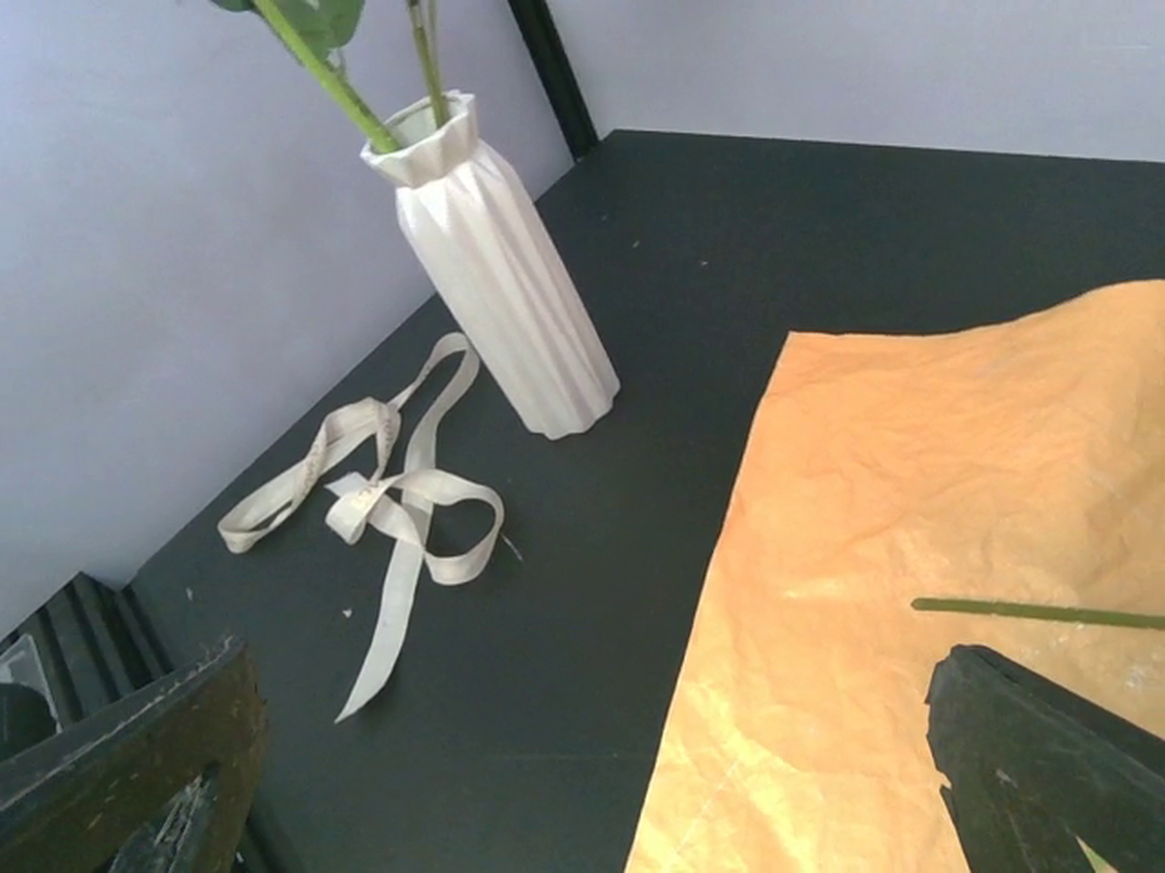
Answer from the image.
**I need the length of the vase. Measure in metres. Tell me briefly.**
It measures roughly 0.244 m.

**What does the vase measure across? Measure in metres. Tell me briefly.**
0.079 m

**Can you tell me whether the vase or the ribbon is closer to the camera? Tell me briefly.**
It's the vase.

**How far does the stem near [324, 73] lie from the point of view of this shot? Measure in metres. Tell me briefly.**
The depth is 0.380 m.

